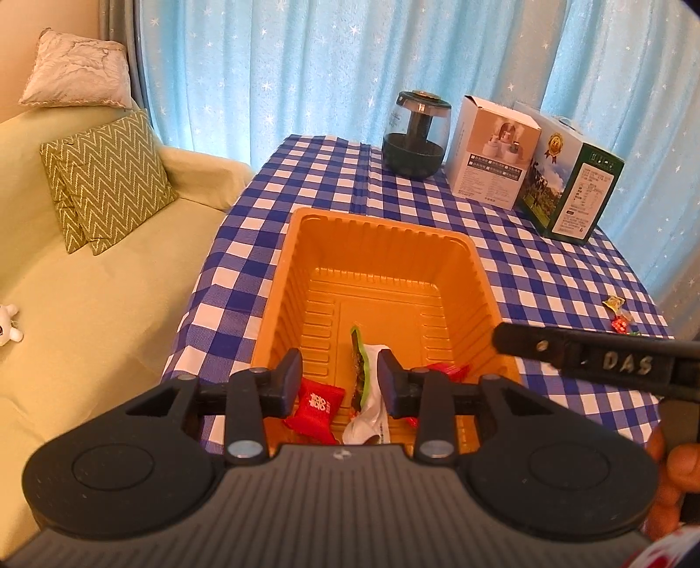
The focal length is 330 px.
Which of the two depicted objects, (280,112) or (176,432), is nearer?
(176,432)

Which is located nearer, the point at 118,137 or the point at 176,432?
the point at 176,432

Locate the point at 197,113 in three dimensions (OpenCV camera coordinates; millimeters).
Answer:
(-529, -602, 1017)

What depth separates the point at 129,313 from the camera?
0.691 m

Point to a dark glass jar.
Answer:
(416, 133)

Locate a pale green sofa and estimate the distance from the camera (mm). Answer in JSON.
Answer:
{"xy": [88, 306], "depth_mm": 669}

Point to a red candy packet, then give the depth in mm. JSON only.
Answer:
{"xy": [313, 404], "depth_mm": 238}

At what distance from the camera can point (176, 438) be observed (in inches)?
2.30

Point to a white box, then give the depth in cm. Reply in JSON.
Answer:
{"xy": [495, 153], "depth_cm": 52.3}

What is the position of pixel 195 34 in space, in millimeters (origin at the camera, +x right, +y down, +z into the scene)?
(-490, -819, 793)

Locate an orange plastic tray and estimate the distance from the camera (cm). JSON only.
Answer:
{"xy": [385, 245], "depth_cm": 37.4}

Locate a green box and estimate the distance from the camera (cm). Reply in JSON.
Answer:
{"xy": [569, 184], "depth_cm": 45.2}

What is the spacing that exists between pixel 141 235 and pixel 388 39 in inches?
36.07

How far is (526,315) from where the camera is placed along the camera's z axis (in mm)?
382

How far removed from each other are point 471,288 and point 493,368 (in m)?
0.099

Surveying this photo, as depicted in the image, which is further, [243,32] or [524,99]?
[243,32]

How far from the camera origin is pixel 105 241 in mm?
819

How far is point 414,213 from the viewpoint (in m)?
0.514

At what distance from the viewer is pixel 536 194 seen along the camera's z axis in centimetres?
54.8

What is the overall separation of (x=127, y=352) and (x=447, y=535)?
795 millimetres

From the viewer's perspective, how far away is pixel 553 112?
67.2 centimetres

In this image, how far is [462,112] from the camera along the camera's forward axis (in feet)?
1.791

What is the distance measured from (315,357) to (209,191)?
35.88 inches
